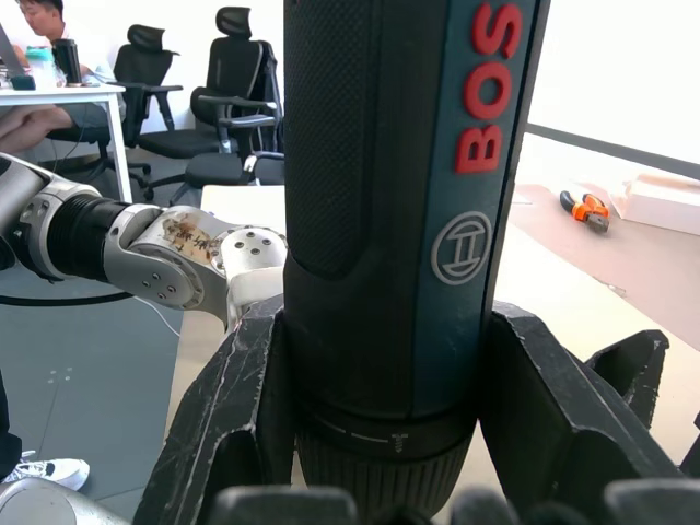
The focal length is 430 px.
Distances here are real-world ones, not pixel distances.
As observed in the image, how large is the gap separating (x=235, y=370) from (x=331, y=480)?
0.106 ft

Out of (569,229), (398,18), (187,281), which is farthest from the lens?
(569,229)

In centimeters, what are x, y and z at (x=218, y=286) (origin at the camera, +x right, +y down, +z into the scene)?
(-7.8, 1.5, 25.1)

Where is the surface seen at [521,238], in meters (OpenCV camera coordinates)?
(0.205, -0.027, 0.520)

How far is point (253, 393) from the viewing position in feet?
0.198

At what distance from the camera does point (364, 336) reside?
0.065m

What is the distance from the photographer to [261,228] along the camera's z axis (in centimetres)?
27.7

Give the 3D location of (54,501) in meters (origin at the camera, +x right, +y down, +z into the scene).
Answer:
(-0.221, 0.178, 0.315)

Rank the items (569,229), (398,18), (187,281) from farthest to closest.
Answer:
(569,229) → (187,281) → (398,18)

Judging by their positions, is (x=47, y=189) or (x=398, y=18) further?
(x=47, y=189)

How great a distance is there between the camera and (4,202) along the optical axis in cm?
26.2

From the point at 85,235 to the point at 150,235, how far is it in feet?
0.144

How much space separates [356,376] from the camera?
69mm

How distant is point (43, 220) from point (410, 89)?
0.963ft

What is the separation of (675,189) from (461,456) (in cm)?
67.7

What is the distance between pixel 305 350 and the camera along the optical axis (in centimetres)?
7.3

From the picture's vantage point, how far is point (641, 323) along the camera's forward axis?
0.361m

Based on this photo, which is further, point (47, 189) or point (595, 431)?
point (47, 189)

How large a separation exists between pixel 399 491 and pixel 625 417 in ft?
0.132

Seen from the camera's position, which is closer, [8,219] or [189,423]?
[189,423]

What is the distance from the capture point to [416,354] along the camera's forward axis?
0.216ft

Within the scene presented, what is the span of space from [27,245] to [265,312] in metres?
0.269

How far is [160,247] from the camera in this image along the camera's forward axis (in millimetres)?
253
